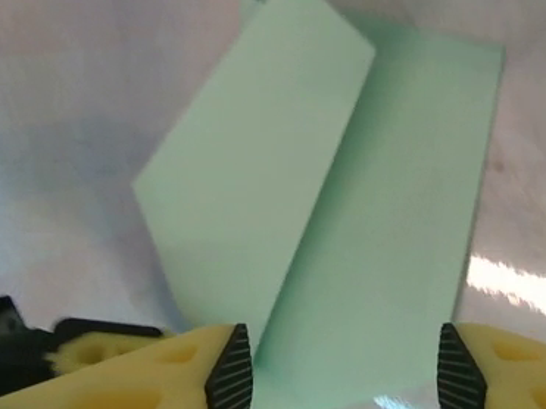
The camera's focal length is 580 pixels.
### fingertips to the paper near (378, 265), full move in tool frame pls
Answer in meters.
right: 0.011 m, then down: 0.036 m, then forward: 0.066 m

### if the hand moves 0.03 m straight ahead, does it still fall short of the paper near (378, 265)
yep

